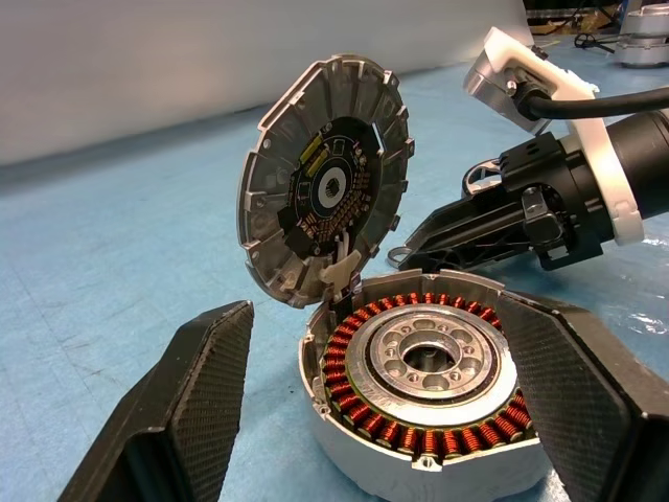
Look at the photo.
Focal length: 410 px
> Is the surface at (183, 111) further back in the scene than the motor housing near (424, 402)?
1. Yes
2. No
1. Yes
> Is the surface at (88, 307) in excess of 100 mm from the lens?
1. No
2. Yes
2. Yes
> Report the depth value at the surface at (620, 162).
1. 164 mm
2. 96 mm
1. 164 mm
